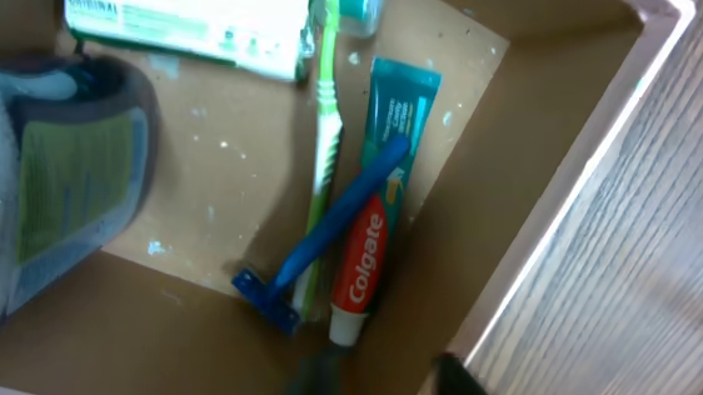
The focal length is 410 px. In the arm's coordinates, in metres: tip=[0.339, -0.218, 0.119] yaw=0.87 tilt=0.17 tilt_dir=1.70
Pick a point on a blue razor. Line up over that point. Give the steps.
Blue razor: pixel (307, 261)
Where the gripper would land: (354, 222)
Gap right in the image: about -0.023 m
Gap up in the image: about -0.018 m
Image right, in the arm's axes = (cos(yaw), sin(yaw)) = (cos(0.87), sin(0.87)) = (0.645, 0.764)
Image up, in the arm's axes = (-sin(yaw), cos(yaw)) = (-0.764, 0.645)
Move = gap right * image right + gap up * image up = -0.023 * (0.645, 0.764) + (-0.018) * (-0.764, 0.645) = (-0.001, -0.029) m
New position = tip + move = (0.339, -0.218) + (-0.001, -0.029) = (0.338, -0.247) m
Length of the move = sqrt((-0.001)^2 + (-0.029)^2) = 0.029 m
Lined up already (within 0.02 m)? 0.029 >= 0.02, so no
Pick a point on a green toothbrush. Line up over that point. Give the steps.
Green toothbrush: pixel (319, 136)
Where the gripper would land: (354, 222)
Gap right in the image: about -0.014 m
Gap up in the image: about 0.040 m
Image right, in the arm's axes = (cos(yaw), sin(yaw)) = (cos(0.87), sin(0.87)) = (0.645, 0.764)
Image up, in the arm's axes = (-sin(yaw), cos(yaw)) = (-0.764, 0.645)
Move = gap right * image right + gap up * image up = -0.014 * (0.645, 0.764) + 0.040 * (-0.764, 0.645) = (-0.040, 0.015) m
New position = tip + move = (0.339, -0.218) + (-0.040, 0.015) = (0.299, -0.203) m
Length of the move = sqrt((-0.040)^2 + 0.015^2) = 0.043 m
Lined up already (within 0.02 m)? 0.043 >= 0.02, so no
